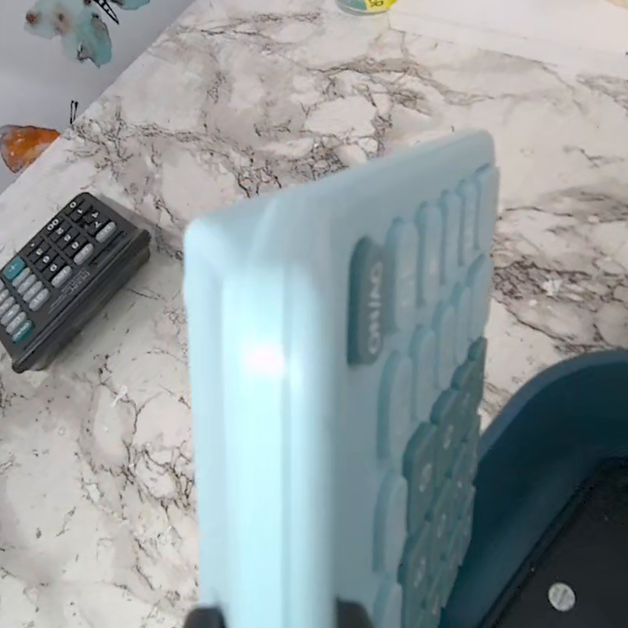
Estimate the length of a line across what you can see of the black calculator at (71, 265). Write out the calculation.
Physical span ≈ 12.0 cm
Edge pixels: (0, 340), (122, 212)
Span in pixels = √((122 - 0)² + (340 - 212)²) = 177 px
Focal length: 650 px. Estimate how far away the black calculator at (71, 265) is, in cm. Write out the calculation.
Distance = focal length × physical span / span in pixels = 650 × 12.0 / 177 = 44.1 cm
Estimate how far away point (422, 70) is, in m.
0.477
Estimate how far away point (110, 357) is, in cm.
44.1
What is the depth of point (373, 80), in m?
0.491
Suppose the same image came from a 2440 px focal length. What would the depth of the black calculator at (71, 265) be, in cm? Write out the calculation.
Distance = focal length × physical span / span in pixels = 2440 × 12.0 / 177 = 165.4 cm
